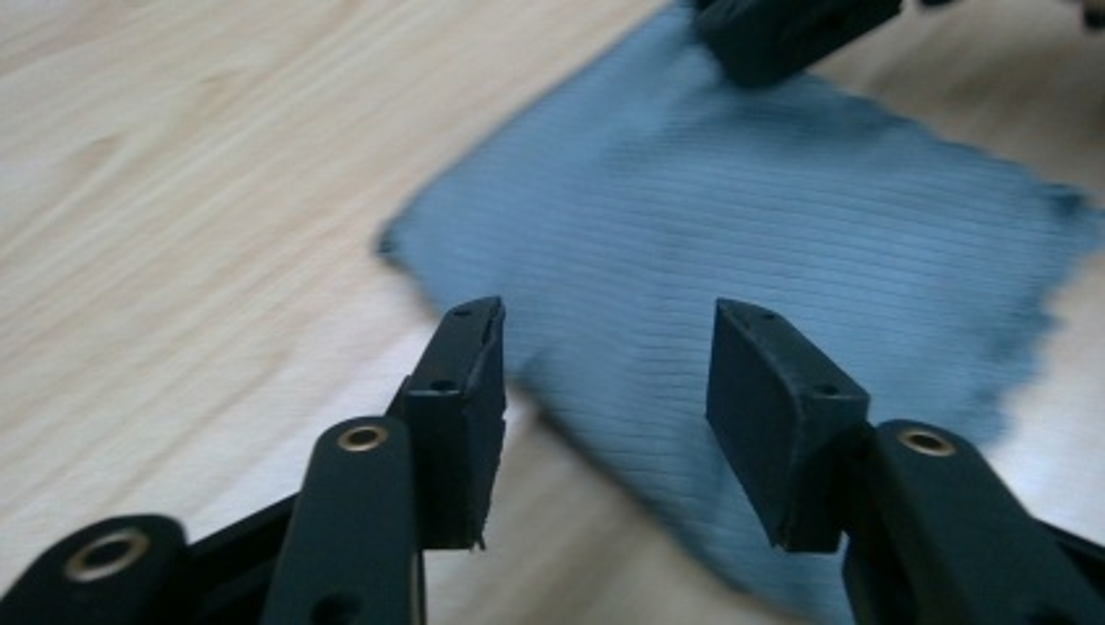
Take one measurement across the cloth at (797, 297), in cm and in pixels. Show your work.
Real size ≈ 13.1 cm
Endpoints: (549, 94), (969, 439)
Apparent size = √((969 - 549)² + (439 - 94)²) = 544 px
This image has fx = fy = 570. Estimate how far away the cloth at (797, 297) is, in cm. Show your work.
Distance = focal length × real size / apparent size = 570 × 13.1 / 544 = 13.7 cm
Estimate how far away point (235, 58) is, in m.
0.177
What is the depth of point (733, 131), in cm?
15.3
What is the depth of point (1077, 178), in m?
0.143
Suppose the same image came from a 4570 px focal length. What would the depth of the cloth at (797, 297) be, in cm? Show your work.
Distance = focal length × real size / apparent size = 4570 × 13.1 / 544 = 110.0 cm
